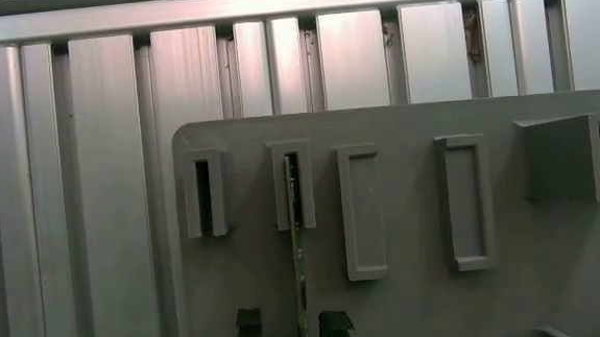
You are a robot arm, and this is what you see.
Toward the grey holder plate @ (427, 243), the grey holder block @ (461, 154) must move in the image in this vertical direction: down.
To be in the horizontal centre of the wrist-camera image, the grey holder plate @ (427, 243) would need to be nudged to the left.
